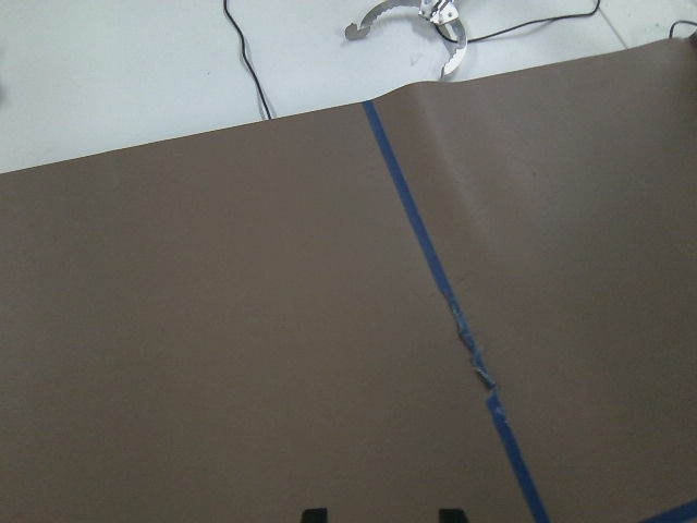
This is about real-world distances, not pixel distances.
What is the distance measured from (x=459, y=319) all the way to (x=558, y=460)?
12.0 cm

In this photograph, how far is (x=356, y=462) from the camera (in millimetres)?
351

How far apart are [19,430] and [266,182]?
0.258m

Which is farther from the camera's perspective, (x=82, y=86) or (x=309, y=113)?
(x=82, y=86)

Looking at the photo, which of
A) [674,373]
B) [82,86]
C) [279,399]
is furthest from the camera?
[82,86]

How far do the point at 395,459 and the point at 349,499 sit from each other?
41 mm

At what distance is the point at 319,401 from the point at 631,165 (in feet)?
1.163

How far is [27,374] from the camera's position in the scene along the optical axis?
1.186 feet

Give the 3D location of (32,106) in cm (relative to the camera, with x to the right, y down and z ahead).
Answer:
(-36.4, -18.2, 58.0)

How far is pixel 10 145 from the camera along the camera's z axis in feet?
1.825

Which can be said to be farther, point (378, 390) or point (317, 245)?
point (317, 245)

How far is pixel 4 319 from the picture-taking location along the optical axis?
37.6 cm

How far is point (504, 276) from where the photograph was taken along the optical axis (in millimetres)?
414

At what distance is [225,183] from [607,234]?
330mm

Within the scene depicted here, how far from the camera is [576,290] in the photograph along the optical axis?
1.356ft

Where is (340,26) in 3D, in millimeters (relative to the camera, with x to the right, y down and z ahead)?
(-11, -308, 656)

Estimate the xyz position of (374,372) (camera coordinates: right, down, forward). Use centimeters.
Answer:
(1.9, 8.0, 37.7)

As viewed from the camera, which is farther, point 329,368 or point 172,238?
point 172,238

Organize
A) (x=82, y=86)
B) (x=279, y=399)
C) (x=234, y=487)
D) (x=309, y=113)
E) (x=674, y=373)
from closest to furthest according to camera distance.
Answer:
(x=234, y=487) < (x=279, y=399) < (x=674, y=373) < (x=309, y=113) < (x=82, y=86)

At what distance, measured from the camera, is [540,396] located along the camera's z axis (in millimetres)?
377

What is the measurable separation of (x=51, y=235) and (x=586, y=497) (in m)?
0.446

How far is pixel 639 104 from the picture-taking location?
0.496m

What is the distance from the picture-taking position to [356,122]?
46.6 cm
